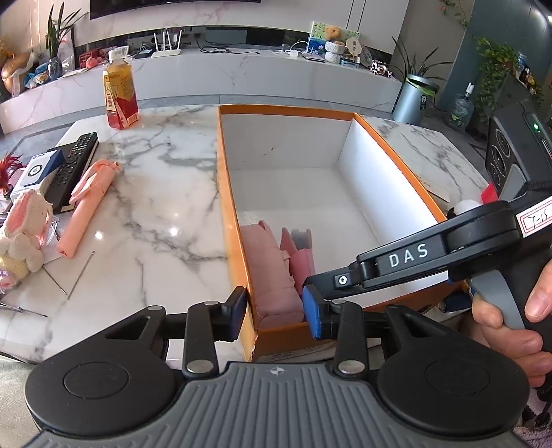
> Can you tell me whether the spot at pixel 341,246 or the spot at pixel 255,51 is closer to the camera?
the spot at pixel 341,246
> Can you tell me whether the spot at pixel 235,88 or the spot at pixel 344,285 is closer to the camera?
the spot at pixel 344,285
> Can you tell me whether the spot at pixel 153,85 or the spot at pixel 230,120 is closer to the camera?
the spot at pixel 230,120
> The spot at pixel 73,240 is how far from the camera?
approx. 26.7 centimeters
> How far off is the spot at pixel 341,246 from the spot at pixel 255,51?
approx. 176.1 centimeters
